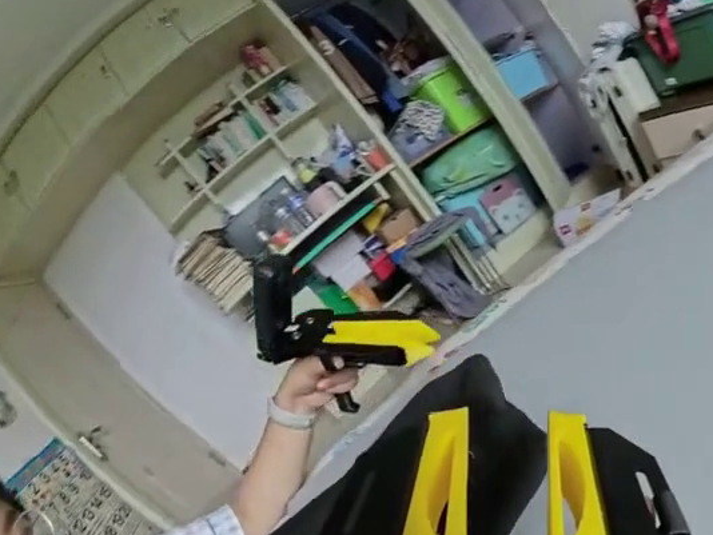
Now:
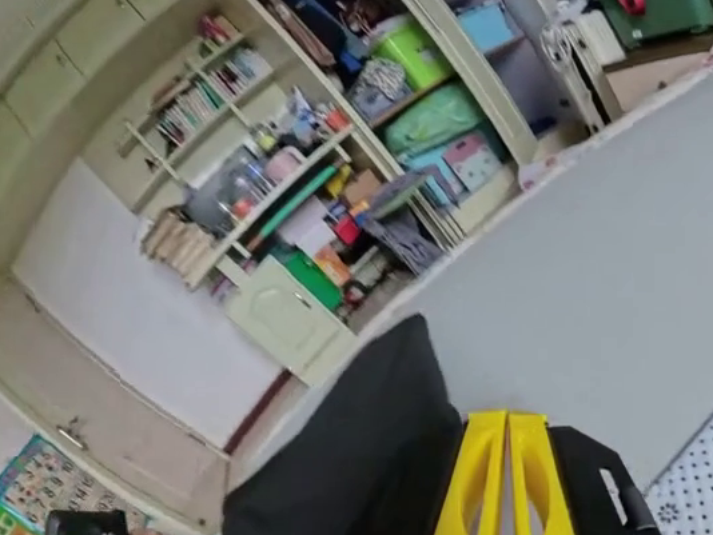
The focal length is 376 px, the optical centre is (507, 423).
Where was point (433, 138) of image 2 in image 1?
[470, 180]
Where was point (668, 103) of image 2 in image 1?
[712, 155]
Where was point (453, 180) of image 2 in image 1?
[488, 223]
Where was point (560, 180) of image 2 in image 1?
[616, 231]
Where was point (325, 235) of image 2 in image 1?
[360, 270]
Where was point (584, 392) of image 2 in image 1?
[678, 458]
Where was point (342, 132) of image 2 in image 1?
[382, 171]
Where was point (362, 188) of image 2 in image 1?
[400, 226]
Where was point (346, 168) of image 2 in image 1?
[384, 206]
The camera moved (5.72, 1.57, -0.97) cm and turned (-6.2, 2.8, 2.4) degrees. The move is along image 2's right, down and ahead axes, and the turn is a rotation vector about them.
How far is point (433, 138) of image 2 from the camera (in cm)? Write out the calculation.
In image 1: (470, 180)
Lens distortion: too large to triangulate
Depth: about 194.9 cm
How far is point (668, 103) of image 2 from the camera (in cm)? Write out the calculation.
In image 1: (712, 155)
Lens distortion: too large to triangulate
Depth: about 63.1 cm
